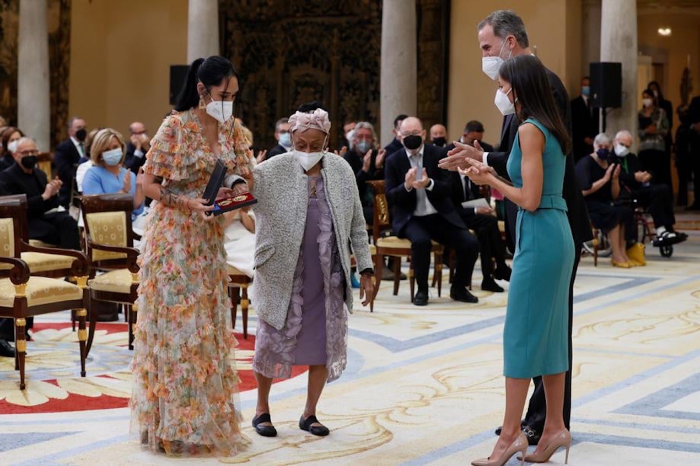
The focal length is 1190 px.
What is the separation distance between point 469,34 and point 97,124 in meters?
6.45

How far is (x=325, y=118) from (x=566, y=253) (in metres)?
1.32

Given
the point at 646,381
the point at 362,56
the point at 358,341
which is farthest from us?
the point at 362,56

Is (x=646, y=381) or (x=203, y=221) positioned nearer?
(x=203, y=221)

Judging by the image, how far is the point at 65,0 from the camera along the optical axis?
62.0ft

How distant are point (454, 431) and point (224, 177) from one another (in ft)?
5.21

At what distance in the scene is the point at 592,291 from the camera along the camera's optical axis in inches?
416

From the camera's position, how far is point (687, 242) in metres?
15.0

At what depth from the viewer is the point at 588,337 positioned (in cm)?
812

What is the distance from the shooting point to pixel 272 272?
538 cm

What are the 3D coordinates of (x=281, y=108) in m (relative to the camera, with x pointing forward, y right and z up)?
(19.38, -1.11, 2.02)

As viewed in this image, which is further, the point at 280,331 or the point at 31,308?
the point at 31,308

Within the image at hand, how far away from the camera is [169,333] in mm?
5137

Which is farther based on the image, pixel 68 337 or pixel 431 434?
pixel 68 337

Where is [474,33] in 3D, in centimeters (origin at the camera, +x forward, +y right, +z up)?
(1770, 185, 297)

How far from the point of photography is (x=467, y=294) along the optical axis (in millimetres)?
9969

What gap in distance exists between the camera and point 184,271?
5168 mm

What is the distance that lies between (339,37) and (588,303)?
10.1 meters

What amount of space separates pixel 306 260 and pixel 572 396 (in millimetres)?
1776

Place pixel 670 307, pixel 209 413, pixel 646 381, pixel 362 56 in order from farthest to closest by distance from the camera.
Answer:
pixel 362 56 > pixel 670 307 > pixel 646 381 > pixel 209 413

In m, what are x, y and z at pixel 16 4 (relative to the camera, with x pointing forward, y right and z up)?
(17.88, -5.00, 3.43)

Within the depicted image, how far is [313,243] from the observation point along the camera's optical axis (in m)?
5.41

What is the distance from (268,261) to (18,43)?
13379 mm
